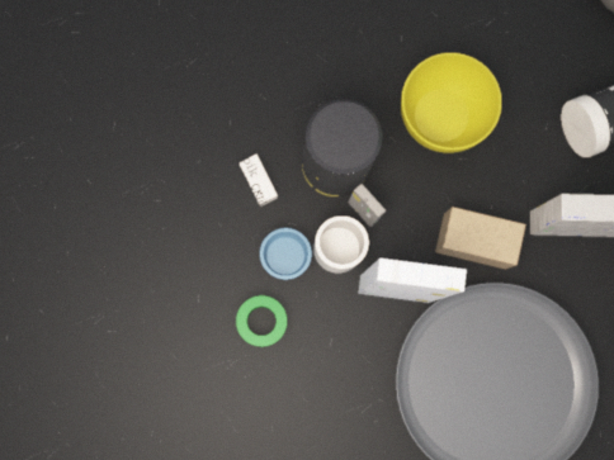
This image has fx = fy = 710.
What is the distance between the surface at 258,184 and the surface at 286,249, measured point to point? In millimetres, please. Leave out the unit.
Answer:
77
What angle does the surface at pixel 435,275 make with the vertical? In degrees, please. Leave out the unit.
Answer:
90
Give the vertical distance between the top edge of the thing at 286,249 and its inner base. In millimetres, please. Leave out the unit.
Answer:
17
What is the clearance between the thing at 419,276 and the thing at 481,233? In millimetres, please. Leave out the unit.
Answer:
36
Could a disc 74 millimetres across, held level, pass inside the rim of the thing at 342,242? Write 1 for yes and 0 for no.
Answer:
0
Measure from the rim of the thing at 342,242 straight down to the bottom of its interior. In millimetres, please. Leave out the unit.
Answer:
44
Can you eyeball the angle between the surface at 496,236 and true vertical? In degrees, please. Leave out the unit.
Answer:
90
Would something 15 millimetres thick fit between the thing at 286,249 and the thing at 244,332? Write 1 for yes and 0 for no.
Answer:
1
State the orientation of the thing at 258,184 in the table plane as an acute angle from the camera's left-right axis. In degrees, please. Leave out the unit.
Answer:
63
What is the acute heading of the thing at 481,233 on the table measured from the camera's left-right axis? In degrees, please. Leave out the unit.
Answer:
13
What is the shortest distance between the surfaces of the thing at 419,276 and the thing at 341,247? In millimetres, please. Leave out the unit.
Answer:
11
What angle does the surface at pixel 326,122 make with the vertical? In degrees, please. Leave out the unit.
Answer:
90
